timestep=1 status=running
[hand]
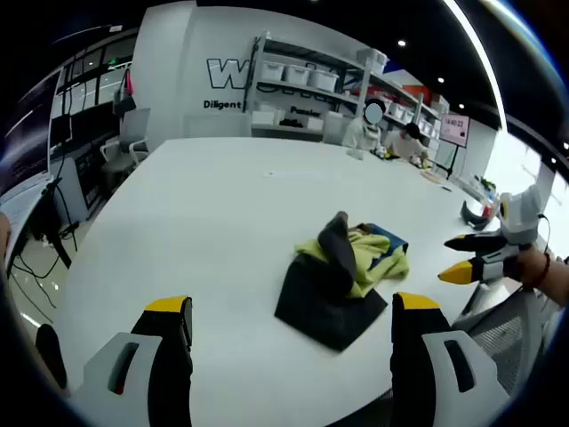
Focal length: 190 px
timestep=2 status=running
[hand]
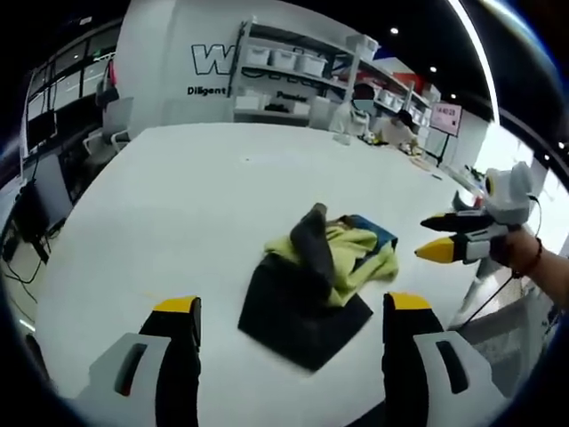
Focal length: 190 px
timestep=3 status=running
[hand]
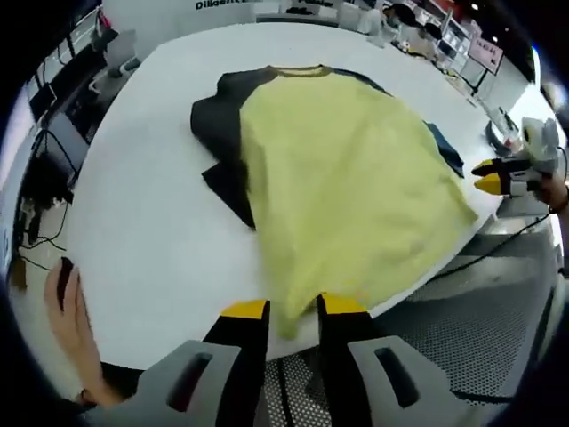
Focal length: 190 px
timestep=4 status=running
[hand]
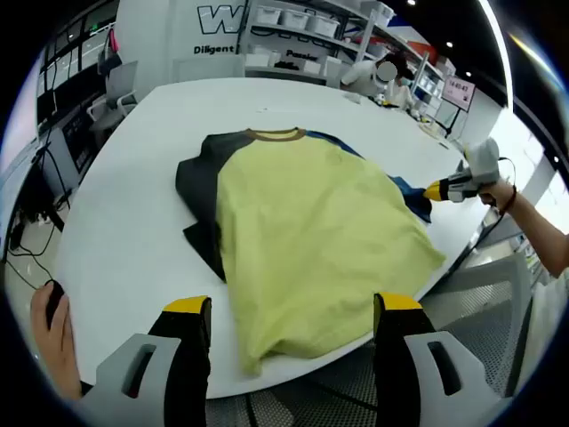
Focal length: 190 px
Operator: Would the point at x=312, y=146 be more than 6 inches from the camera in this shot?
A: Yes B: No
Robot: A
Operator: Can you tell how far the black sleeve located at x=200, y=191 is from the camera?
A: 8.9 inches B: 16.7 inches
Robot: A
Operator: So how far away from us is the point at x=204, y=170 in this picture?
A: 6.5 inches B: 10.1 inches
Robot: B
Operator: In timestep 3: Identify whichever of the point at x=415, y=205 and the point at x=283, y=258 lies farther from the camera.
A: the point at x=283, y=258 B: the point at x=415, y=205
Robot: B
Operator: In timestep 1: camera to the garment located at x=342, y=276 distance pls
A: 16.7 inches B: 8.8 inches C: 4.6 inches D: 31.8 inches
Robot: B
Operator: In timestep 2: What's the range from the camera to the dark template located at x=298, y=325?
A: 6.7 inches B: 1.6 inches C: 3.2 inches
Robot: A
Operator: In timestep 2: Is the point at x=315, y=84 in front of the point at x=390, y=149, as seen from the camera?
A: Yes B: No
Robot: B
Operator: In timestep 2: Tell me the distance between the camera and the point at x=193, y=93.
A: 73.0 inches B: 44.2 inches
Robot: A
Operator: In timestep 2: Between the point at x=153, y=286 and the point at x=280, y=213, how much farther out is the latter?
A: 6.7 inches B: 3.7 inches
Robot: A
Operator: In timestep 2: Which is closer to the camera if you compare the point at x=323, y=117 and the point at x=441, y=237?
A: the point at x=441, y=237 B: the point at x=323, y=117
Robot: A
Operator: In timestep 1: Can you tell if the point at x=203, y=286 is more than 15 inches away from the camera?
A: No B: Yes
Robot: A
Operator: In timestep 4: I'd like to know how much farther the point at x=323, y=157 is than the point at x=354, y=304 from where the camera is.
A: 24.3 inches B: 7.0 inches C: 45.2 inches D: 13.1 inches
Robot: B
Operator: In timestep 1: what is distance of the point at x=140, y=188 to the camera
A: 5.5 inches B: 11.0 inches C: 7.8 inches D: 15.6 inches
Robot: D
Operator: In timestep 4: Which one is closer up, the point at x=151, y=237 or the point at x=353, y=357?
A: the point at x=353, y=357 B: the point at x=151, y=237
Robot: A
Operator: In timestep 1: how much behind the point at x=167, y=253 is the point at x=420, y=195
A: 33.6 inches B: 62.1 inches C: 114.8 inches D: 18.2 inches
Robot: D
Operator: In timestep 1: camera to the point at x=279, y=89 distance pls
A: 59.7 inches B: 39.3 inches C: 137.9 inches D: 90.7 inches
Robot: D
